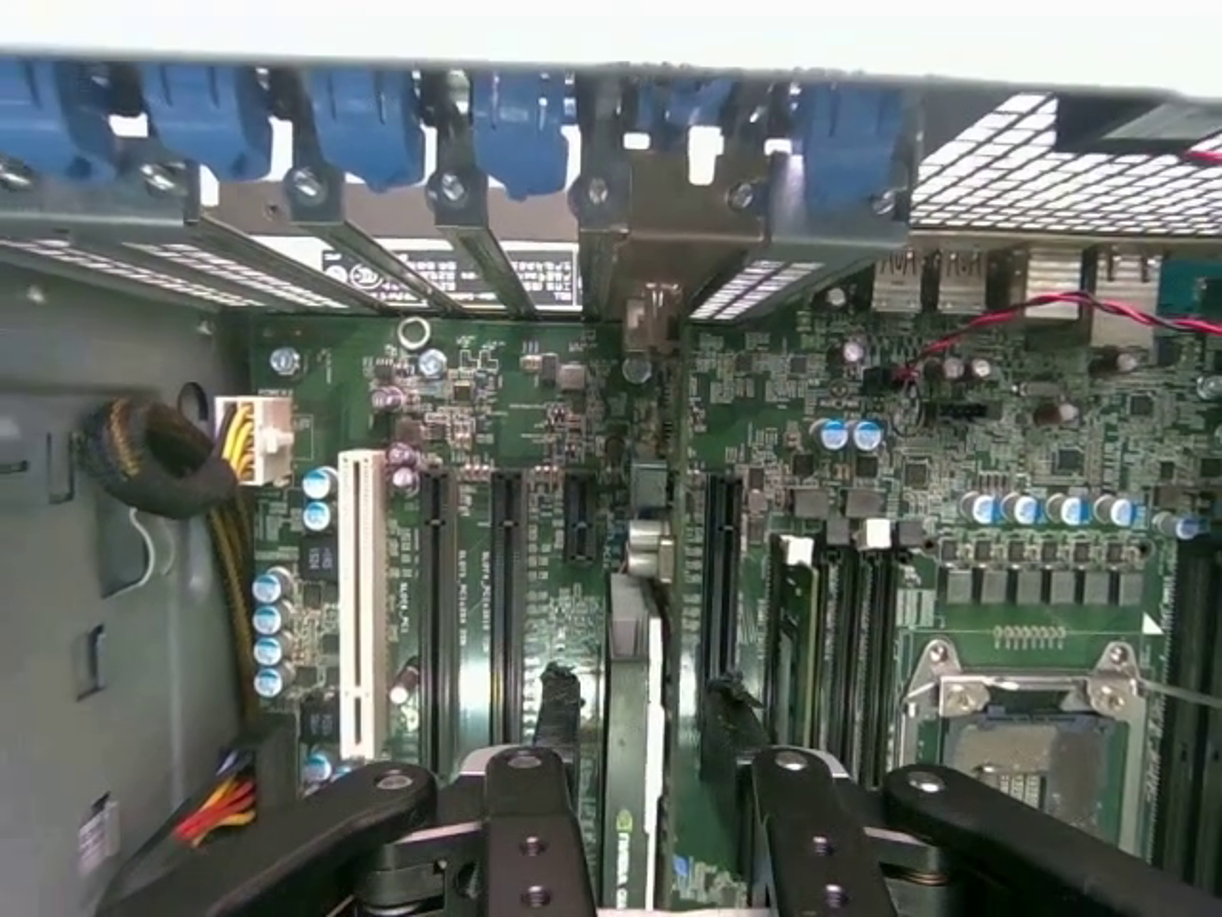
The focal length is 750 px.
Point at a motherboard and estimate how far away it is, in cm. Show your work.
Position in the image: (923, 543)
Edges: (260, 634), (1182, 547)
Span in the image = √((1182 − 260)² + (634 − 547)²) = 926 px
Real span ≈ 27.2 cm
Distance from the camera = focal length × real span ÷ span in the image = 750 × 27.2 ÷ 926 = 22.0 cm
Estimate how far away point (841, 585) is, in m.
0.22
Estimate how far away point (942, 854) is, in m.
0.09
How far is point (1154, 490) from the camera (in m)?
0.22
